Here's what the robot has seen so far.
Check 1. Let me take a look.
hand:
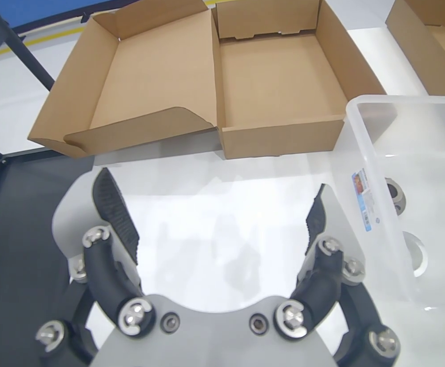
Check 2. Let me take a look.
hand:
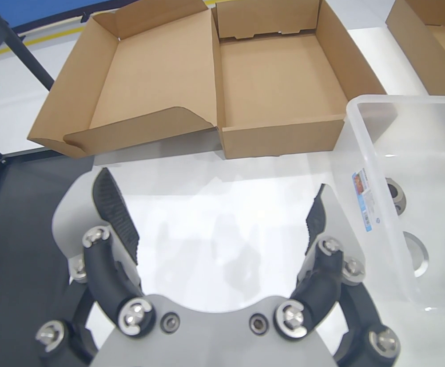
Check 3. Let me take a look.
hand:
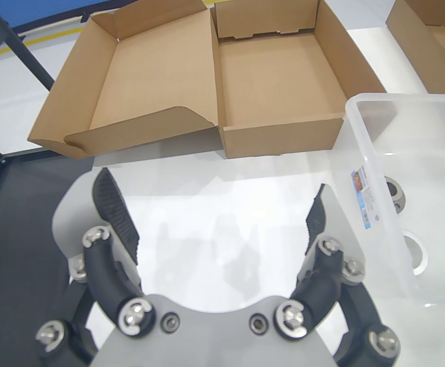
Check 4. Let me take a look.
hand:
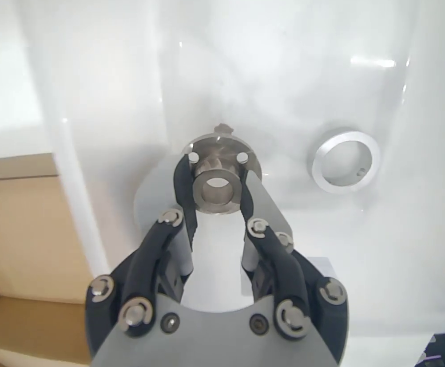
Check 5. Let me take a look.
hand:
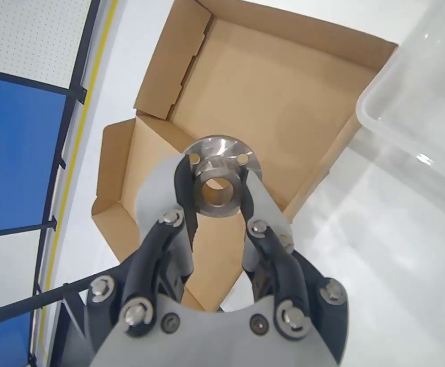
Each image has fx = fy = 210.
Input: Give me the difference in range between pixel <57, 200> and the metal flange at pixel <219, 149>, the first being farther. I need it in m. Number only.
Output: 1.328
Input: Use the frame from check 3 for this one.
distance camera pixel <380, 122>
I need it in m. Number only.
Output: 0.246
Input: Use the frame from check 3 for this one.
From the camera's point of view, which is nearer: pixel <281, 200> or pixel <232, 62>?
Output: pixel <281, 200>
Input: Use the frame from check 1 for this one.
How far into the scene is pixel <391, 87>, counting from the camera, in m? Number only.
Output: 0.354
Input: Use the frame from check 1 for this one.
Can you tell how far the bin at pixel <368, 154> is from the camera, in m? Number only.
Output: 0.200
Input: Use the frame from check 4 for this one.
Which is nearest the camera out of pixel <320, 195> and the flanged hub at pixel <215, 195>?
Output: flanged hub at pixel <215, 195>
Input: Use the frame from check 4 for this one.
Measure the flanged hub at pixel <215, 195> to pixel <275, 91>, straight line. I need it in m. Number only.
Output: 0.086
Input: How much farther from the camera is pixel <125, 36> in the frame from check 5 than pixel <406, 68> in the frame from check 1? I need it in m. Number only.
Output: 0.712
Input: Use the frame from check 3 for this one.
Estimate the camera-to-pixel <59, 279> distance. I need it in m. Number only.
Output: 0.401
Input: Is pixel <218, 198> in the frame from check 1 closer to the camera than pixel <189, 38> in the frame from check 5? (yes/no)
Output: Yes.
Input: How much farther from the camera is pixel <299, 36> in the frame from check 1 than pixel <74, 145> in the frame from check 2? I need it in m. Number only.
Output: 0.167
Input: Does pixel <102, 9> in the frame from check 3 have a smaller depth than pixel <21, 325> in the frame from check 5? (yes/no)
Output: Yes.
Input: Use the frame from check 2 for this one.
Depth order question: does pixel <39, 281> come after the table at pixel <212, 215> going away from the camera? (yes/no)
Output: Yes.
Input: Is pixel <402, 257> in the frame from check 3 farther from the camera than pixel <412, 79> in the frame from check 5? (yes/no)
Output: No.
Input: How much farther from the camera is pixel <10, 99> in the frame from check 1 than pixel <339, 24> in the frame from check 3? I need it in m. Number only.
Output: 0.567
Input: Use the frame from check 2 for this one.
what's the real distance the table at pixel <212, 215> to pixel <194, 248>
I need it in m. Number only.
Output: 0.046
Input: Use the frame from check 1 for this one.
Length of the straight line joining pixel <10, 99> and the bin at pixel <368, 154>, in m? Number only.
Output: 1.424
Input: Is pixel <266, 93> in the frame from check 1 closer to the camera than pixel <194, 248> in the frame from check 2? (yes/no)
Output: No.
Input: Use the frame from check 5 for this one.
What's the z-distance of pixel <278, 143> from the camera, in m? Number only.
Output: 0.293
